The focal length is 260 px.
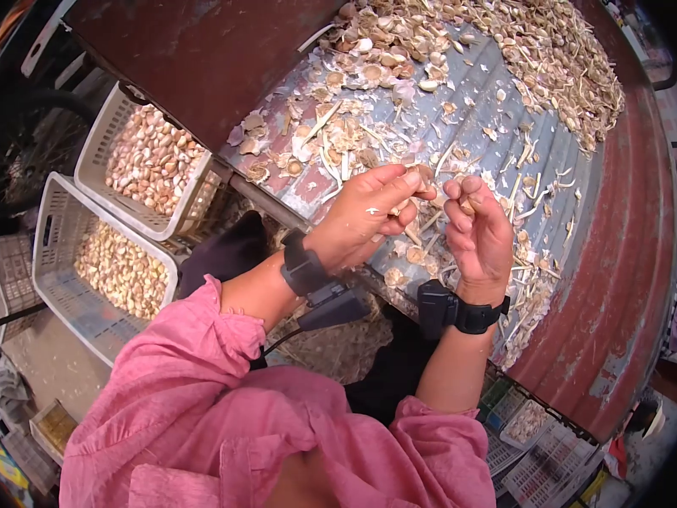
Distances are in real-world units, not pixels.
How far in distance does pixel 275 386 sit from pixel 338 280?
0.222m

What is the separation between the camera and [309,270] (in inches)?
8.94

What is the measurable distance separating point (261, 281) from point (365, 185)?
0.432 ft

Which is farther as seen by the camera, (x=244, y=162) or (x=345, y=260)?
(x=244, y=162)

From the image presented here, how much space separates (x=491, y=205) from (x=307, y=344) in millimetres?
525

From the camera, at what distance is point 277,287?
0.228m

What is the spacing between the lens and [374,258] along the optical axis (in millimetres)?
313

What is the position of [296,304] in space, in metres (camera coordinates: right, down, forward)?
(-0.041, 0.050, 0.251)

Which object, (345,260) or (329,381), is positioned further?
(329,381)

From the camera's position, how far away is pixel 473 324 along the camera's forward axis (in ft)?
0.825

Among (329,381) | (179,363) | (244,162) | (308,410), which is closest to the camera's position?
(179,363)

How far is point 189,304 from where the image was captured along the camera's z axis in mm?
224

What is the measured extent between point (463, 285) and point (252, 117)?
0.318 meters

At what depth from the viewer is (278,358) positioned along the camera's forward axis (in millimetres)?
598

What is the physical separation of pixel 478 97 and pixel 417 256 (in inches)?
11.95

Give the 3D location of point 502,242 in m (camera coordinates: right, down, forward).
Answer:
(0.156, -0.011, 0.210)

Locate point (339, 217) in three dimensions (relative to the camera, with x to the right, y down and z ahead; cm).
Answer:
(0.1, -3.2, 22.3)

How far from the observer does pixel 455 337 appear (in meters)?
0.264

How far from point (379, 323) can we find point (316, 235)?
19.83 inches

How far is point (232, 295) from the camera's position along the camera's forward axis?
23.2 cm

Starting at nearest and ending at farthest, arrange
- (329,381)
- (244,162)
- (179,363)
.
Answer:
(179,363) → (244,162) → (329,381)

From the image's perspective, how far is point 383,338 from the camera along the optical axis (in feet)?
2.419
